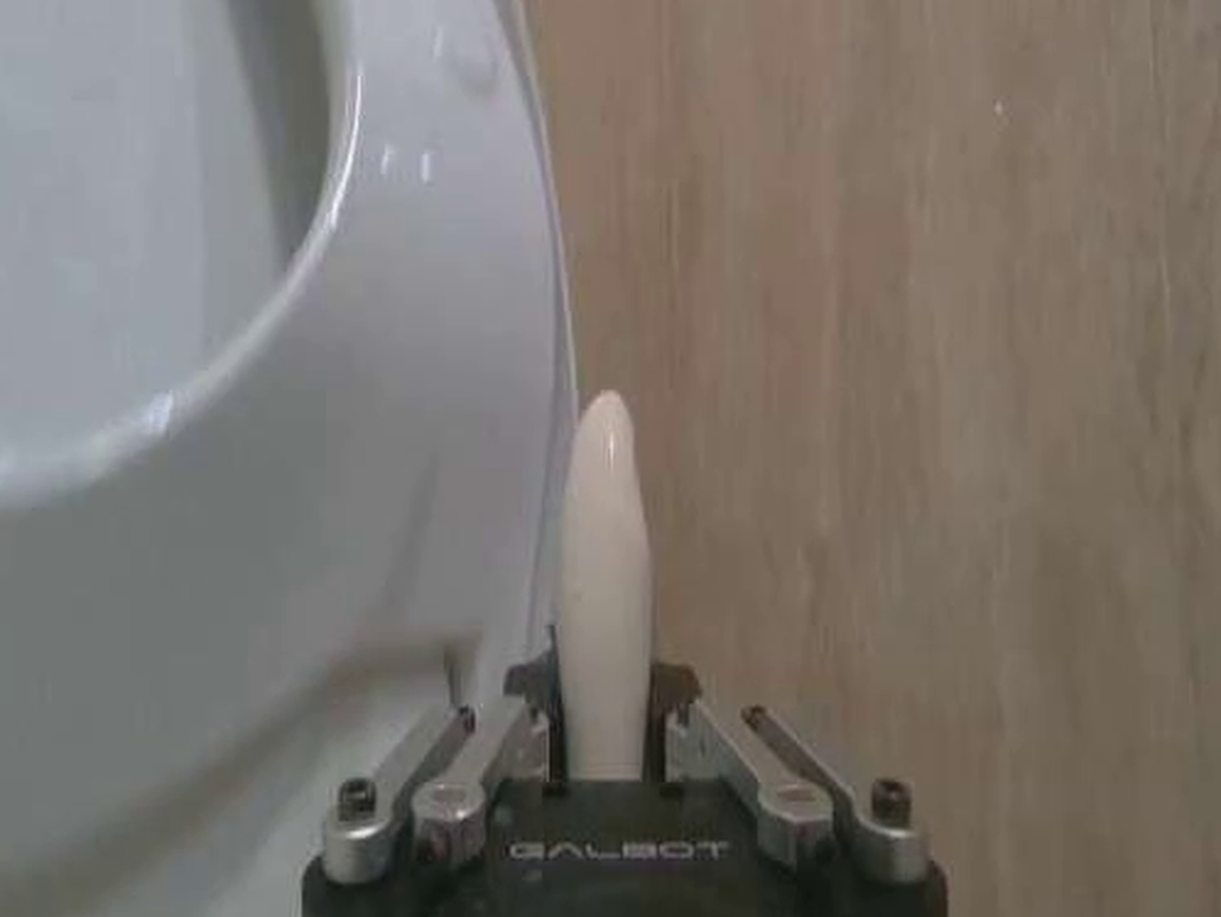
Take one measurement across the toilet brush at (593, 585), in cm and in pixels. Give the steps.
True size ≈ 2.1 cm
Opposite edges: (557, 584), (653, 589)
Size in the image = √((653 - 557)² + (589 - 584)²) = 96 px
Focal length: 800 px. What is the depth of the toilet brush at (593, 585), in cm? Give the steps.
Depth = focal length · true size / size in the image = 800 · 2.1 / 96 = 17.5 cm
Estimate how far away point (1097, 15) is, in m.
0.461
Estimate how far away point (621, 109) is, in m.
0.690
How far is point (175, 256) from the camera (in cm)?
25.4
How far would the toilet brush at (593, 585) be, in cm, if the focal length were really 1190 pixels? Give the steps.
Depth = focal length · true size / size in the image = 1190 · 2.1 / 96 = 26.0 cm
